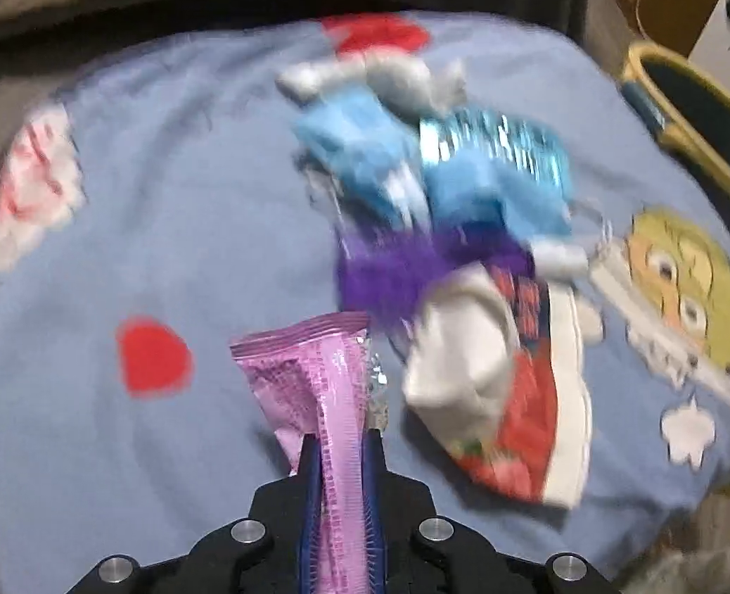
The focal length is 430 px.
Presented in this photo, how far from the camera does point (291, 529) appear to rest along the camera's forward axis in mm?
77

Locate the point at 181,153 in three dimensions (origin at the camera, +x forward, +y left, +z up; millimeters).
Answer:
(234, 109, 88)

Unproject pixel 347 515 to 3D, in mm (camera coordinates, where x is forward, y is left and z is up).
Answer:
(94, 4, -52)

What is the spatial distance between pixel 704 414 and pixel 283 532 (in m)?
0.232

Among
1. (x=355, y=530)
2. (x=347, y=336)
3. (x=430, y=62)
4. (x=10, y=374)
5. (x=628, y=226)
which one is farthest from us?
(x=430, y=62)

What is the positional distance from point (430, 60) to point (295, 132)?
15.0 cm

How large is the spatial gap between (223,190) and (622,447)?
242 mm

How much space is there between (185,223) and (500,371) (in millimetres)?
167

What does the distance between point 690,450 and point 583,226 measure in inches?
5.59

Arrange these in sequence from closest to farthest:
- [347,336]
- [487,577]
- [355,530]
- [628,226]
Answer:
[487,577] → [355,530] → [347,336] → [628,226]

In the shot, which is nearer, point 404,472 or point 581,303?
point 404,472

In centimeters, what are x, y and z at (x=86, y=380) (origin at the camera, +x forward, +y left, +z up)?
(16.1, 12.3, -3.4)

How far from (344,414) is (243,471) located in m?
0.066

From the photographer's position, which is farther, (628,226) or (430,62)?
(430,62)

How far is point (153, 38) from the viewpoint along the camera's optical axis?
28.15 inches

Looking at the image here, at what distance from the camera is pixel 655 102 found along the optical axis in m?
0.287

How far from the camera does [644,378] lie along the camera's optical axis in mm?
190

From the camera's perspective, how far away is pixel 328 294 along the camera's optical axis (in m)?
0.198

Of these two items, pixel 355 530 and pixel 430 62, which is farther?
pixel 430 62

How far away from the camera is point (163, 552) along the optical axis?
0.133 meters

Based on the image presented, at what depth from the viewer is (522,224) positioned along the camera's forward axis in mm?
212

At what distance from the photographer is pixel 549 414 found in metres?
0.156

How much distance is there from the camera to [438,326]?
15.4cm
